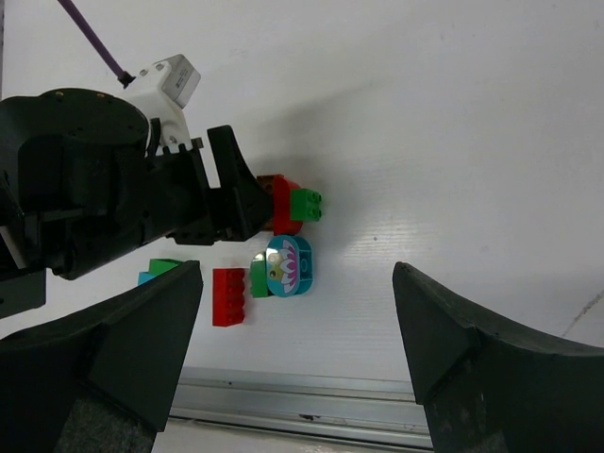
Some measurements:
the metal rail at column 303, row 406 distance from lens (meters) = 0.397
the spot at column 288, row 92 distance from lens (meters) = 0.425
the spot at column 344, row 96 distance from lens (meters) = 0.395
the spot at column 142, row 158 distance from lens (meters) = 0.220
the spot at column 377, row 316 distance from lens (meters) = 0.363
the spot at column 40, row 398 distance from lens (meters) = 0.063
